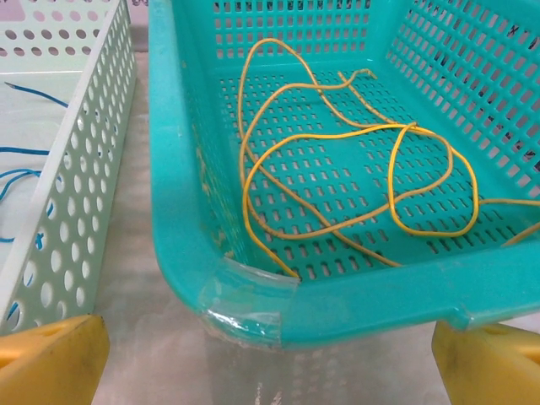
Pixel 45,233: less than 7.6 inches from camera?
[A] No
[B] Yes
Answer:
[B] Yes
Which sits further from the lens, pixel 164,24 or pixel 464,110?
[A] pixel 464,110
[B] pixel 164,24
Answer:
[A] pixel 464,110
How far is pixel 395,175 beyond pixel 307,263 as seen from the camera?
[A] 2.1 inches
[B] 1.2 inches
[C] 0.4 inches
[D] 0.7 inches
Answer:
[A] 2.1 inches
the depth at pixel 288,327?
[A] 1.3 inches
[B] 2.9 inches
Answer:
[B] 2.9 inches
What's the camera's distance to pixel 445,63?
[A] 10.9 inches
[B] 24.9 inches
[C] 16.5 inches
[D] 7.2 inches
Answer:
[A] 10.9 inches
